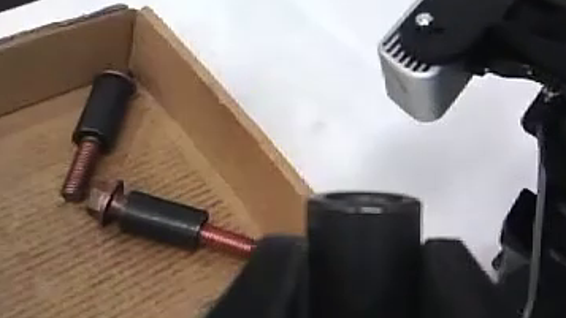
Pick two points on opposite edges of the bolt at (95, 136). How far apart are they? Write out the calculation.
True size ≈ 1.8 cm
Edge pixels: (74, 129), (113, 143)
Size in pixels = √((113 − 74)² + (143 − 129)²) = 41 px
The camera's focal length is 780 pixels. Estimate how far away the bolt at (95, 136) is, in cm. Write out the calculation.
Depth = focal length × true size / size in pixels = 780 × 1.8 / 41 = 34.2 cm
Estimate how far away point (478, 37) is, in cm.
23.4
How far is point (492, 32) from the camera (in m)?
0.236
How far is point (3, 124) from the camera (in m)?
0.368
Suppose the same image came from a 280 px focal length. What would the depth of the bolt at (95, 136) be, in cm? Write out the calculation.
Depth = focal length × true size / size in pixels = 280 × 1.8 / 41 = 12.3 cm
